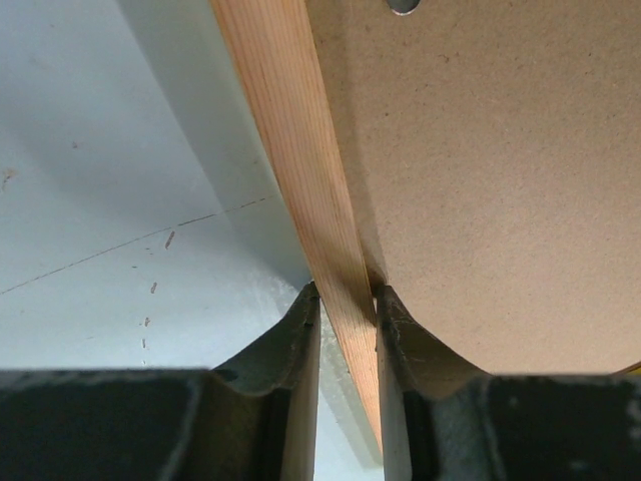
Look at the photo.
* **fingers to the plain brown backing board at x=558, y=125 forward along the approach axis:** 3 centimetres
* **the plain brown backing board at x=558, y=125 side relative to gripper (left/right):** Right
